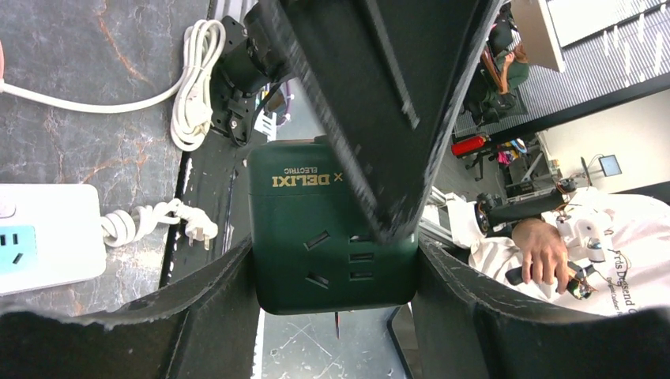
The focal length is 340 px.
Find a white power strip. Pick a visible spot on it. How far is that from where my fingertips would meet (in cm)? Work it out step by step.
Where the fingertips would meet: pixel (336, 233), depth ≈ 14.9 cm
White power strip: pixel (52, 246), depth ≈ 25.8 cm
Forward = object depth − fingertip depth = 25.8 − 14.9 = 10.9 cm
Right of the fingertips ≈ -21.8 cm
Down from the fingertips ≈ 2.4 cm
Distance = √(forward² + right² + down²) = √(10.9² + (-21.8)² + 2.4²) = 24.5 cm
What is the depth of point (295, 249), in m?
0.11
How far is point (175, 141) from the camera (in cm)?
39.0
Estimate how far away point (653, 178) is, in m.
3.30
